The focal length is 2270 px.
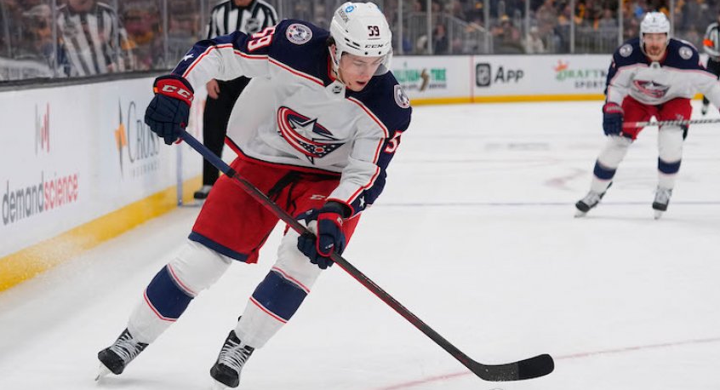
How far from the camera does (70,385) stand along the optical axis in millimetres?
5537

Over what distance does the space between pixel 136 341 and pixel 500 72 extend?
25648mm

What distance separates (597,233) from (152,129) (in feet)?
18.6

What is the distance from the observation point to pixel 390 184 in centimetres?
1454

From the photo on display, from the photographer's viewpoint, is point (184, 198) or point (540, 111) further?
point (540, 111)

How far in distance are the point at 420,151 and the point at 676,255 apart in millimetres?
9290

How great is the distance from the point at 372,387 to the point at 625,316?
179 centimetres

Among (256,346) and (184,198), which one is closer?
(256,346)

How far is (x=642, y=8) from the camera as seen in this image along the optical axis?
3261 centimetres

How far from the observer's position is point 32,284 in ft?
26.6

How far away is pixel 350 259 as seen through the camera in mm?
9374

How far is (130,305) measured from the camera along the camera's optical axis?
7.52m

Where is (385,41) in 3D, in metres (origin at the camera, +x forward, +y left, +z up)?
(5.05, -0.06, 0.34)

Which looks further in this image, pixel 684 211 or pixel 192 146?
pixel 684 211

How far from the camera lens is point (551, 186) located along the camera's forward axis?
559 inches

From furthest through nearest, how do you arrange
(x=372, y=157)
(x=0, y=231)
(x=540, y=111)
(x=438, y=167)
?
(x=540, y=111) > (x=438, y=167) > (x=0, y=231) > (x=372, y=157)

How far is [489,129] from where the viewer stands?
75.1ft

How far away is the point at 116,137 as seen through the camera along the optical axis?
10.4 metres

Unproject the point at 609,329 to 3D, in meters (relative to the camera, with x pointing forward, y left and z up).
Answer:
(6.82, -0.75, -0.40)

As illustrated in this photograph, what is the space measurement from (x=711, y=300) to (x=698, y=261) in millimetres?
1502

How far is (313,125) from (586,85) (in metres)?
26.3

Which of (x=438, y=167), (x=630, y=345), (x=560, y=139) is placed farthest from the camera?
(x=560, y=139)

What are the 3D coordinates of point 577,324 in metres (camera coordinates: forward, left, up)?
(6.93, -0.66, -0.40)
